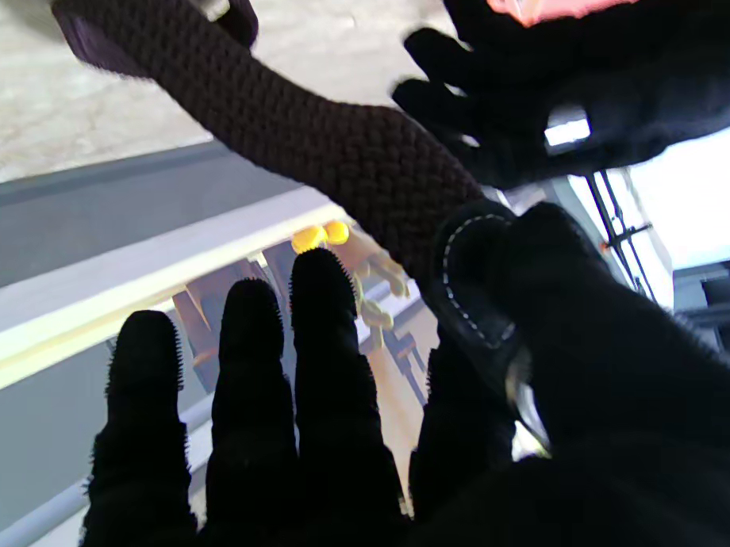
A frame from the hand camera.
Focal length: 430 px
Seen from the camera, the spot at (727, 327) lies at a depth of 156.1in.
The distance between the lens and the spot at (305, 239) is 20.3in.
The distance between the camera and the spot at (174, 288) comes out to 15.5in.
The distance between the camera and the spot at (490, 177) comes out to 8.2in.
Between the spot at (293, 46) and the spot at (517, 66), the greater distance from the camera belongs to the spot at (293, 46).
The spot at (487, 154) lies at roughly 8.1in from the camera.
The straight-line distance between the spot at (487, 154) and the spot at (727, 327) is 192.1in.
